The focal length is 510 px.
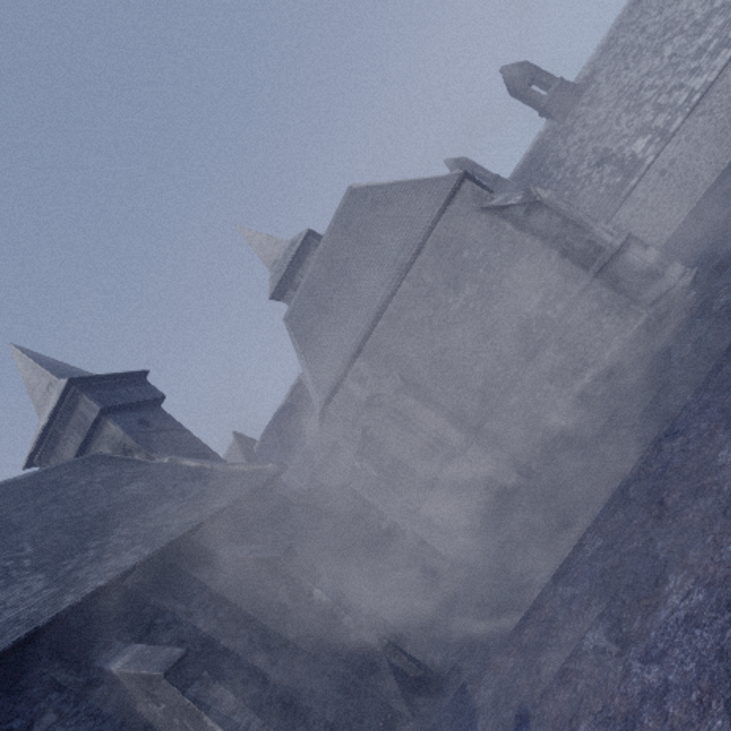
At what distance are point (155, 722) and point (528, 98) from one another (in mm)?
34879

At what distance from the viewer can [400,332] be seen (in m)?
18.8

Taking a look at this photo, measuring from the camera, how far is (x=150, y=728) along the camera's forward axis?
8089mm

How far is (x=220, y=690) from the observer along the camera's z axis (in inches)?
327

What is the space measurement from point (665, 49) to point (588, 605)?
1172 inches

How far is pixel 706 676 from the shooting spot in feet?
16.4

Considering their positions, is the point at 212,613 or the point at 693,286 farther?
the point at 693,286

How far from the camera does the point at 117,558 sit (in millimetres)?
10612

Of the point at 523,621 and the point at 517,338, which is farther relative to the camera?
the point at 517,338

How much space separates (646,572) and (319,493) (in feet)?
36.7

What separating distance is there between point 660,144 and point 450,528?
2071cm

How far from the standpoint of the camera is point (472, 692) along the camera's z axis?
9.57m

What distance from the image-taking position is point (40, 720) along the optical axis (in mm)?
7302

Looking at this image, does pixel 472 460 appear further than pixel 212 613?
Yes

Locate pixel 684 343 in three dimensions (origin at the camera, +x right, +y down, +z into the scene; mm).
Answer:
(7716, -507, 12566)

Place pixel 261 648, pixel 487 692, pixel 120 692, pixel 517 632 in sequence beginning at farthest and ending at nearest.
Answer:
pixel 261 648
pixel 517 632
pixel 487 692
pixel 120 692

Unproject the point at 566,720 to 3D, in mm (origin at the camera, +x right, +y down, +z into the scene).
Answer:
(2618, 4651, 6446)

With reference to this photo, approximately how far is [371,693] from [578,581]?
5906mm

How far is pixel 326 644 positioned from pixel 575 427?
10.2m

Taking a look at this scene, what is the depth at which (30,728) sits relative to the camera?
715 cm

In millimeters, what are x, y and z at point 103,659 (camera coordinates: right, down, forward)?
(-4674, 5238, 8574)

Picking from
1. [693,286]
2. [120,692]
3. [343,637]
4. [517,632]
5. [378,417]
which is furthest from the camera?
[378,417]

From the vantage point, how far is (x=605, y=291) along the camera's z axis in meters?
15.9
